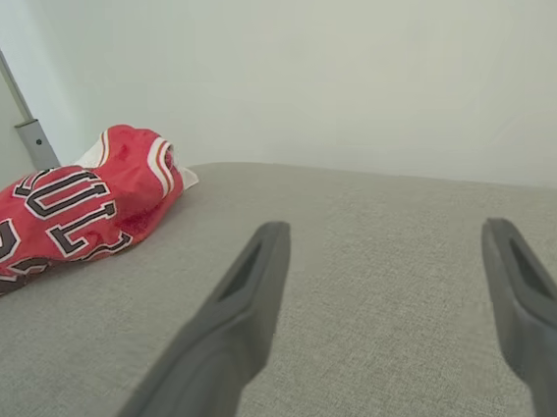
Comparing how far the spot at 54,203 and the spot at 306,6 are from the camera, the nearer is the spot at 54,203.
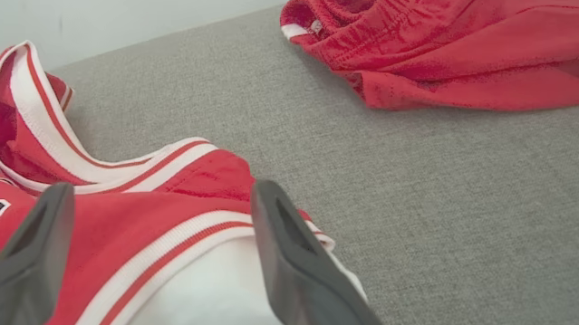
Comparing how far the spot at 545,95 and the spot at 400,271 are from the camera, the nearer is the spot at 400,271.
